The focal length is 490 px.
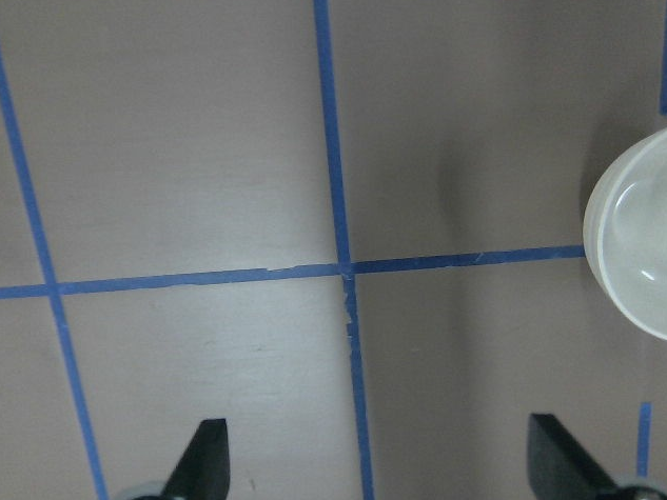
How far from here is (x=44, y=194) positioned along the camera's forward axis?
0.379 m

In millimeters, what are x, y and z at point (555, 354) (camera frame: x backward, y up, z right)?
(-398, -85, 182)

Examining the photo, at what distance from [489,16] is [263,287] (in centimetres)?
26.0

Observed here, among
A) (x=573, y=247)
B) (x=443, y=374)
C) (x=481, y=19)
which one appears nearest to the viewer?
(x=481, y=19)

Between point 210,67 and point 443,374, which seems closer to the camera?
point 210,67

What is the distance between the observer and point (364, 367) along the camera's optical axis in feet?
1.329

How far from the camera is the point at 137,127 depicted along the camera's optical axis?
0.365 meters

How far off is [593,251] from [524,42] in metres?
0.154

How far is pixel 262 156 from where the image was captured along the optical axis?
0.368 meters

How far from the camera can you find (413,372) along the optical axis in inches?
15.94

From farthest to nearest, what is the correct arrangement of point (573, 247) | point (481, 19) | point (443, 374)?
point (443, 374) → point (573, 247) → point (481, 19)

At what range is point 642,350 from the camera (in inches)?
15.58

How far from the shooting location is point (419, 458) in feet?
1.389

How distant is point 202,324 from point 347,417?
145 mm

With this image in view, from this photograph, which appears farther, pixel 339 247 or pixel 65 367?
pixel 65 367

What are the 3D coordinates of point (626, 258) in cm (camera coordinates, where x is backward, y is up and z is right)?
(-37.2, -0.6, 22.4)

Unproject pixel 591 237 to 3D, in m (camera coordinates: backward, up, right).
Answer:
(-0.320, 0.008, 0.170)

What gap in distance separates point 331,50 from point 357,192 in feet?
0.339

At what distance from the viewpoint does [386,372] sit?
405mm

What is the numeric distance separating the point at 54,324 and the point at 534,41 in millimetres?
431

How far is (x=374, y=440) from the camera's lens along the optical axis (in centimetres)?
42.0

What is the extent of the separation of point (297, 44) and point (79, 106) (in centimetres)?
16.8

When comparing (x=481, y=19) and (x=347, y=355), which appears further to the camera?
(x=347, y=355)
